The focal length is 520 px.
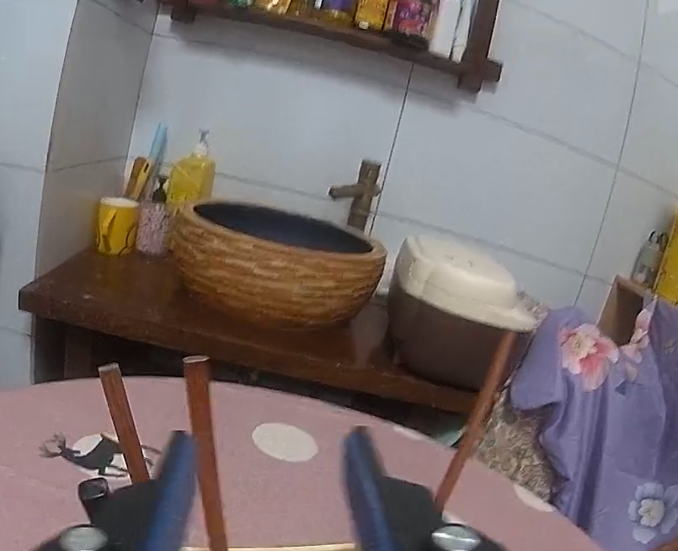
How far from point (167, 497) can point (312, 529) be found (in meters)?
0.371

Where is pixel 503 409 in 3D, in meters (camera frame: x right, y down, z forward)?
(0.278, 0.217, 0.811)

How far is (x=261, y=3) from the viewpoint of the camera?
0.964 m

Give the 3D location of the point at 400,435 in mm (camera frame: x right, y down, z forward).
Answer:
(78, 193, 610)

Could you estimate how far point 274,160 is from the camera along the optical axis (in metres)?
1.134

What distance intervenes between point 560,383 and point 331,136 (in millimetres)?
705

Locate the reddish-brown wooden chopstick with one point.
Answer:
(214, 520)

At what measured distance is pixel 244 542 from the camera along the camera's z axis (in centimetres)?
37.4

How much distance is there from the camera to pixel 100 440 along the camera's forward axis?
43.8 centimetres

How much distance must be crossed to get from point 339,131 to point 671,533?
1.092 metres

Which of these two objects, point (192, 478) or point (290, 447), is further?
point (290, 447)

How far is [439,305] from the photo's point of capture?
74.1cm

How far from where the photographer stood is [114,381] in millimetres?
150

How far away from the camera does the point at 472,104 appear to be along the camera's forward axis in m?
1.134

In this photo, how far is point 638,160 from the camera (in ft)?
3.908

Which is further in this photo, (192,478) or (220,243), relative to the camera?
(220,243)

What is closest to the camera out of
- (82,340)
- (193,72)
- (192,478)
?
(192,478)

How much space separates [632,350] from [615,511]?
37.9 cm
